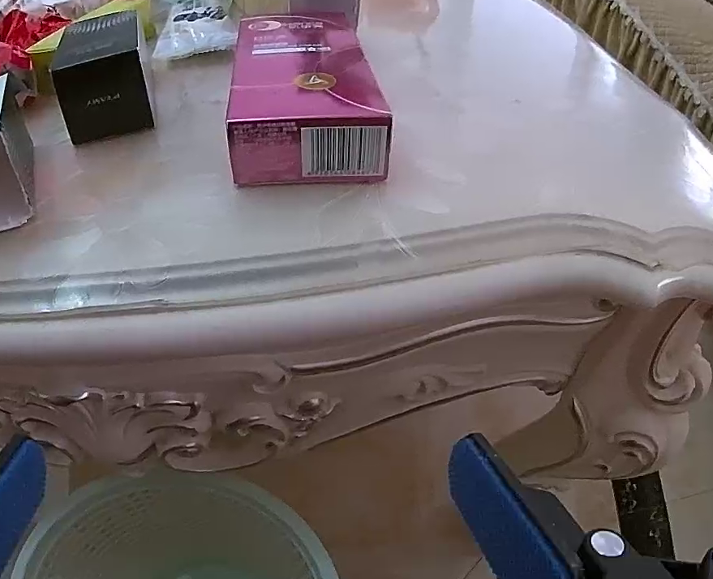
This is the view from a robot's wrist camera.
Say the depth of the spot at pixel <341, 96>. Tell me briefly.
It's about 0.166m away.

the depth at the spot at pixel <119, 250>? Tell me briefly.
Roughly 0.149m from the viewpoint.

Could you estimate how far the spot at pixel <249, 507> is from the camera? Tell me briefly.
0.343m.

distance the spot at pixel <119, 250> and the spot at pixel <468, 572>
Tell me briefly.
Estimated: 0.546m.

Given the spot at pixel <624, 277> and the spot at pixel <468, 572>, return the one closer to the camera. Tell me briefly.
Looks like the spot at pixel <624, 277>.

whats closer to the camera the spot at pixel <46, 332> or the spot at pixel <586, 353>
Tell me briefly.
It looks like the spot at pixel <46, 332> is nearer.

how far away is the spot at pixel <46, 332> from the spot at pixel <624, 277>
Tell me briefly.
0.209m or so.

